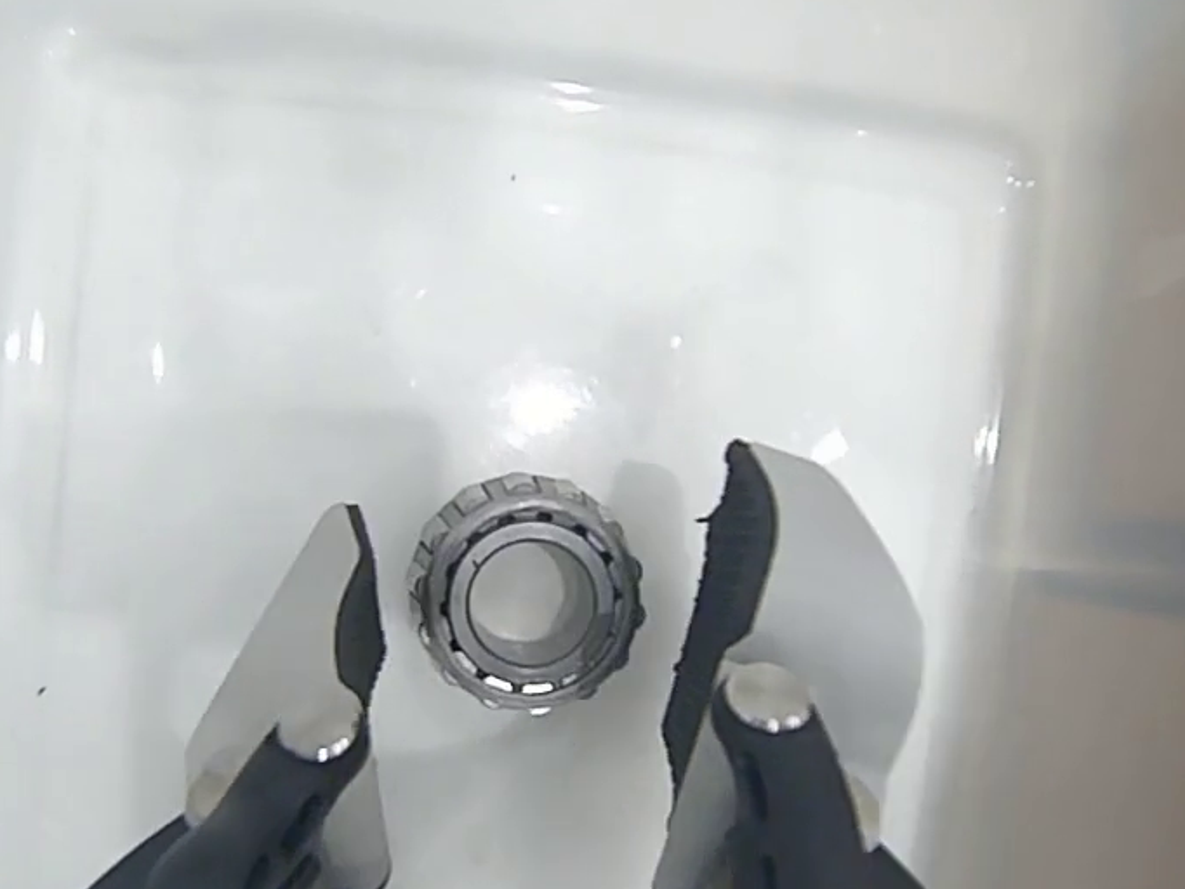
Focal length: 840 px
the silver-grey bearing at (520, 606) width estimate (inches) = 1.5
depth at the silver-grey bearing at (520, 606) (inches) = 5.5
